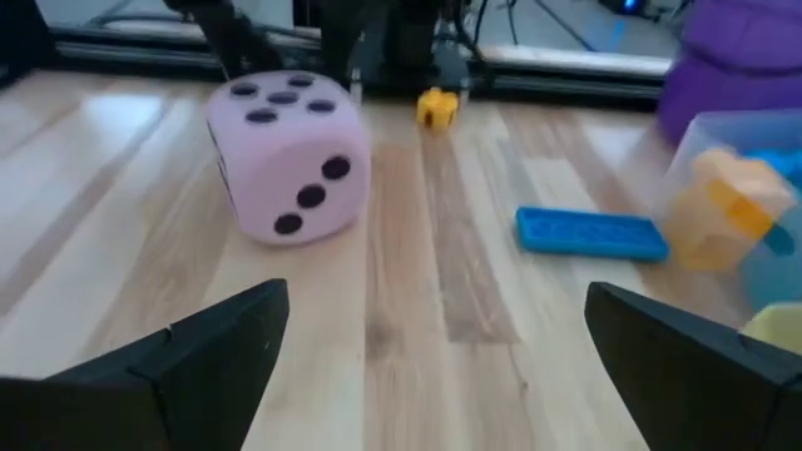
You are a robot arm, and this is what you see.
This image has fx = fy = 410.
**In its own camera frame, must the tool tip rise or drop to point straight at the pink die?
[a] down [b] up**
b

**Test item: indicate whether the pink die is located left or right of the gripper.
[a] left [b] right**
a

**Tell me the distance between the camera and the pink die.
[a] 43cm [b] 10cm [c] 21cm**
c

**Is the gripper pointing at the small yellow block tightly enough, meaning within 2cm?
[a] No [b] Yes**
a

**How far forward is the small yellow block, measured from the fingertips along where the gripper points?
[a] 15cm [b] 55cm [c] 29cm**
c

